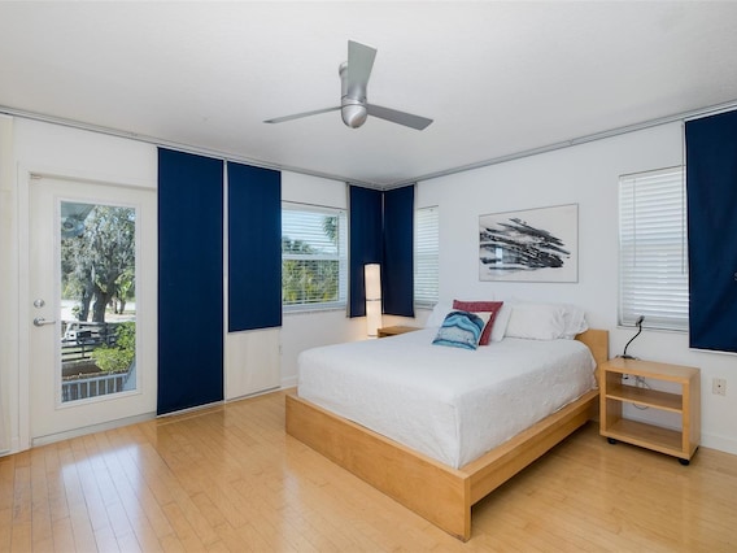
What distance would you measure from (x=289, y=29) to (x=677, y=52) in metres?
2.09

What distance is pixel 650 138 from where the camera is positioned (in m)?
3.08

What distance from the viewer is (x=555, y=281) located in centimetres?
363

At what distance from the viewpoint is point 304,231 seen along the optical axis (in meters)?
4.62

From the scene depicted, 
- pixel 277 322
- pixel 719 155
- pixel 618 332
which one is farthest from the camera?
pixel 277 322

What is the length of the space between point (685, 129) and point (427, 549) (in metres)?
3.35

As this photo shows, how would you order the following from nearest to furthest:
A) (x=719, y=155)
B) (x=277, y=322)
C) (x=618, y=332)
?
(x=719, y=155), (x=618, y=332), (x=277, y=322)

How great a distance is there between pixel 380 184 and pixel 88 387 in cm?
390

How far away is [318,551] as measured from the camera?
181 centimetres

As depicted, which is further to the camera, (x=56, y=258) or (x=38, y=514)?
(x=56, y=258)

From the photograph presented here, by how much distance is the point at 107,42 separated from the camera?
6.54 ft

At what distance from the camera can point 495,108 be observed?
111 inches

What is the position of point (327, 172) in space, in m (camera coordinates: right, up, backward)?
(-0.49, 1.25, -4.58)

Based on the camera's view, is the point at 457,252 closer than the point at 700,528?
No

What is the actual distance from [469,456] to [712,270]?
7.52ft

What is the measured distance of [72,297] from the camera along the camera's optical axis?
10.2 ft

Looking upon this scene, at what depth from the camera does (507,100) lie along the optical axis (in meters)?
2.68

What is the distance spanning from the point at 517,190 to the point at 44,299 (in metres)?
4.28

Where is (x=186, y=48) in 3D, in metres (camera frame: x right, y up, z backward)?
(-0.98, 1.22, -2.05)

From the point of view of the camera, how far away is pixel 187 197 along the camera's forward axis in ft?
11.8

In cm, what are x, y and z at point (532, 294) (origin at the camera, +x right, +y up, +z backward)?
(163, -17, -381)

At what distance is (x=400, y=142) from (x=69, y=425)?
3.67m
